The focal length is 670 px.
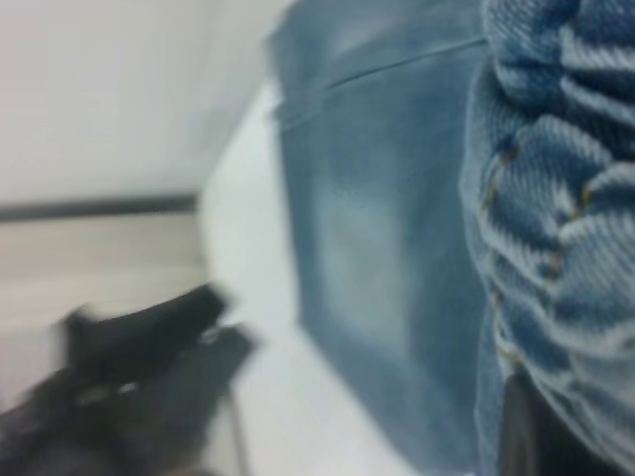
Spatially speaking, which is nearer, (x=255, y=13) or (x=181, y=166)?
(x=255, y=13)

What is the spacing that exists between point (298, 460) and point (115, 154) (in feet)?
1.478

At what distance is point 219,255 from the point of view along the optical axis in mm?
1005

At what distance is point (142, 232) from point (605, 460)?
3.426 feet

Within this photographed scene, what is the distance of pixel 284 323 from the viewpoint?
713mm

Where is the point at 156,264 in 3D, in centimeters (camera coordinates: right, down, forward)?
(-25.7, 4.2, 108.6)

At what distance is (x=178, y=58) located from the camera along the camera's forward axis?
635mm

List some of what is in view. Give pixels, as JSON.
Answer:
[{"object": "gathered band", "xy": [575, 192]}]

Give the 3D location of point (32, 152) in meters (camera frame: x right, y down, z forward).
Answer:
(-0.348, -0.104, 0.839)

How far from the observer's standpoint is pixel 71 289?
1051 mm

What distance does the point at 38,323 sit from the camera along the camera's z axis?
1.043 meters

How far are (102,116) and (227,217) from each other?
231mm

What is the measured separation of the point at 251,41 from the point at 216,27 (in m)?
0.044

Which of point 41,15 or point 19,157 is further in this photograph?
point 19,157

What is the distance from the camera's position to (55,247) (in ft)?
3.439

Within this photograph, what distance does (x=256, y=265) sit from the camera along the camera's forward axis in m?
0.799

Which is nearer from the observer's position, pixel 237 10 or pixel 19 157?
pixel 237 10

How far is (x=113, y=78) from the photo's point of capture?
2.166 ft
